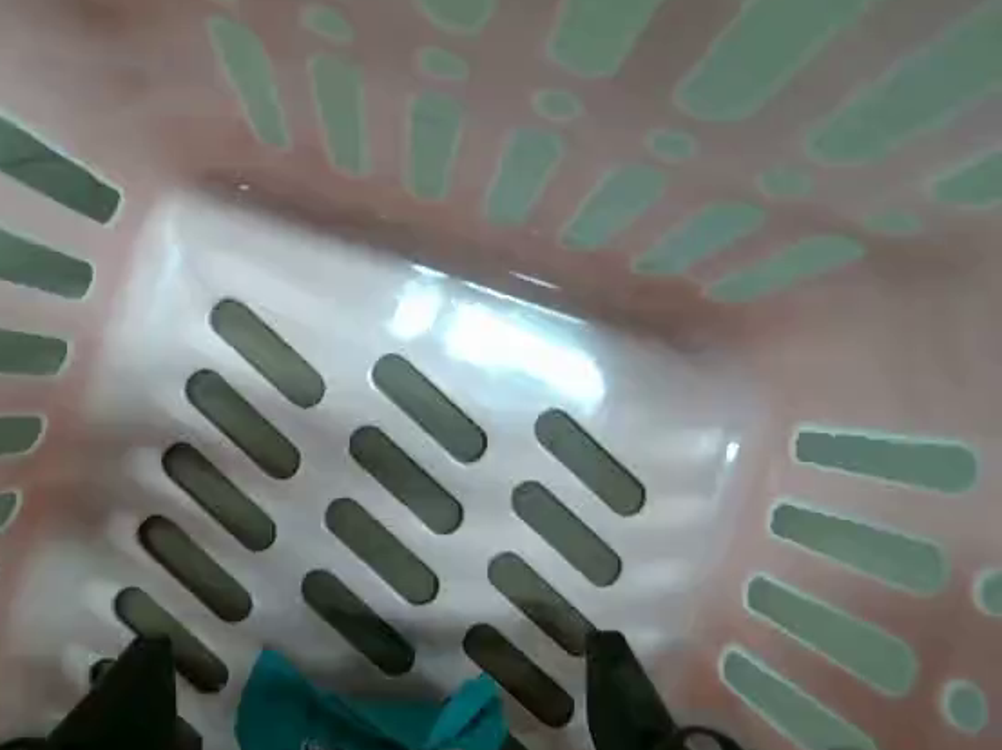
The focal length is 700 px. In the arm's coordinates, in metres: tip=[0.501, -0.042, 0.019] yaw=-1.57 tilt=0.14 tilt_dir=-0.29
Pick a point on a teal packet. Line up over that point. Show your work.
Teal packet: pixel (370, 743)
Where the gripper would land: (387, 619)
Offset right in the image ≈ -0.003 m
Offset up in the image ≈ -0.014 m
Image right, in the arm's axes = (cos(yaw), sin(yaw)) = (cos(-1.57), sin(-1.57)) = (0.001, -1.000)
Image up, in the arm's axes = (-sin(yaw), cos(yaw)) = (1.000, 0.001)
Move = offset right * image right + offset up * image up = -0.003 * (0.001, -1.000) + (-0.014) * (1.000, 0.001) = (-0.014, 0.003) m
Goal = tip + move = (0.501, -0.042) + (-0.014, 0.003) = (0.487, -0.039) m
Length of the move = sqrt((-0.014)^2 + 0.003^2) = 0.014 m
Lined up before moving (within 0.02 m)? 0.014 < 0.02, so yes
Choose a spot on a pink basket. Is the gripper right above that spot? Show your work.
Pink basket: pixel (441, 326)
Where the gripper would land: (387, 619)
Offset right in the image ≈ 0.014 m
Offset up in the image ≈ 0.071 m
Image right, in the arm's axes = (cos(yaw), sin(yaw)) = (cos(-1.57), sin(-1.57)) = (0.001, -1.000)
Image up, in the arm's axes = (-sin(yaw), cos(yaw)) = (1.000, 0.001)
Move = offset right * image right + offset up * image up = 0.014 * (0.001, -1.000) + 0.071 * (1.000, 0.001) = (0.071, -0.014) m
Goal = tip + move = (0.501, -0.042) + (0.071, -0.014) = (0.572, -0.056) m
Length of the move = sqrt(0.071^2 + (-0.014)^2) = 0.072 m
Lined up (within 0.02 m)? 0.072 >= 0.02, so no
